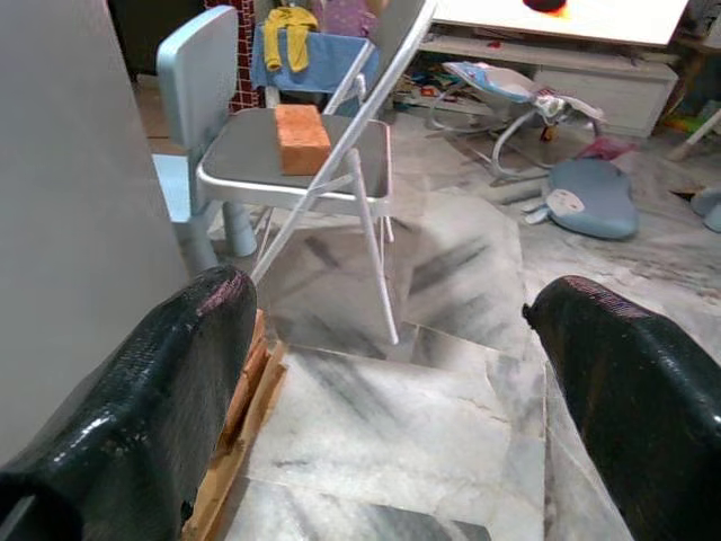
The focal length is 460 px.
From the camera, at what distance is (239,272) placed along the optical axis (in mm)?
93

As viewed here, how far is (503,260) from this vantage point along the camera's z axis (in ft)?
4.337

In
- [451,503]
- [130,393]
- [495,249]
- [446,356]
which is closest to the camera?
[130,393]

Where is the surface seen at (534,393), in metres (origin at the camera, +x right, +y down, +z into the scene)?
(0.374, 0.276, 0.989)

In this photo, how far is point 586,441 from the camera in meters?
0.085

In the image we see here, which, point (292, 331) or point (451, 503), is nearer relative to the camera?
point (451, 503)

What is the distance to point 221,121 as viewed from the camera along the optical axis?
38.21 inches

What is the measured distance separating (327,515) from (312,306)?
49.3cm

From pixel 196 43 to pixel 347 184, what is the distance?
34.4cm

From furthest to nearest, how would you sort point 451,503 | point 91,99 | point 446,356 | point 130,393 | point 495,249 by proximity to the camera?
point 495,249 → point 446,356 → point 451,503 → point 91,99 → point 130,393

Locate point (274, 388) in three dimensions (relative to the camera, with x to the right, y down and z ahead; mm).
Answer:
(-181, 251, 944)

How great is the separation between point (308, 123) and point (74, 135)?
19.80 inches

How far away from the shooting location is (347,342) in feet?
3.493

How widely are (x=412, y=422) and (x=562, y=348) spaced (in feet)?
2.898

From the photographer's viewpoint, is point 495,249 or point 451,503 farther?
point 495,249

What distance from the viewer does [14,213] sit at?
1.305ft

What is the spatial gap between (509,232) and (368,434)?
2.692 ft

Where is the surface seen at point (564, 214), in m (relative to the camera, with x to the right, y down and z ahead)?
(0.637, -0.163, 1.430)

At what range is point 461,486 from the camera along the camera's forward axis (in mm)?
835

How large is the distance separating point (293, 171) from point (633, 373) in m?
0.827

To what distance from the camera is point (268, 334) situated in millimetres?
1069

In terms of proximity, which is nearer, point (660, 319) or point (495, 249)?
point (660, 319)

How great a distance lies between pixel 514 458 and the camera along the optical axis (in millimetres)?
880
